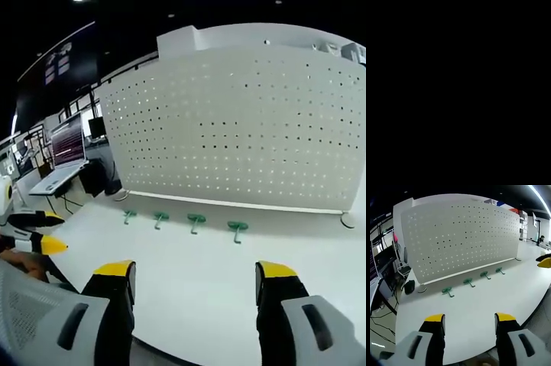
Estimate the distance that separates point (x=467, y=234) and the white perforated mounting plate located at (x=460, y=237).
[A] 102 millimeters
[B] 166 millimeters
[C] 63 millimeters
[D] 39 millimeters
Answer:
[D]
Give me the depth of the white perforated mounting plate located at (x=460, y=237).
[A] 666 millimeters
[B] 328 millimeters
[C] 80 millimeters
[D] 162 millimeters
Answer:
[B]
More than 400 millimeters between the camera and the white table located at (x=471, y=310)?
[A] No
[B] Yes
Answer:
[A]
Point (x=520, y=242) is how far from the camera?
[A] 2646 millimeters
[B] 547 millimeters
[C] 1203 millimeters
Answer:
[C]
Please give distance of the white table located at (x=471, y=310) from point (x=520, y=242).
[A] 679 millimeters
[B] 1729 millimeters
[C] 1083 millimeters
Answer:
[B]
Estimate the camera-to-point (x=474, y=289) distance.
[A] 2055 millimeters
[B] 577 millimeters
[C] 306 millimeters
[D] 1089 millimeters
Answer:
[C]
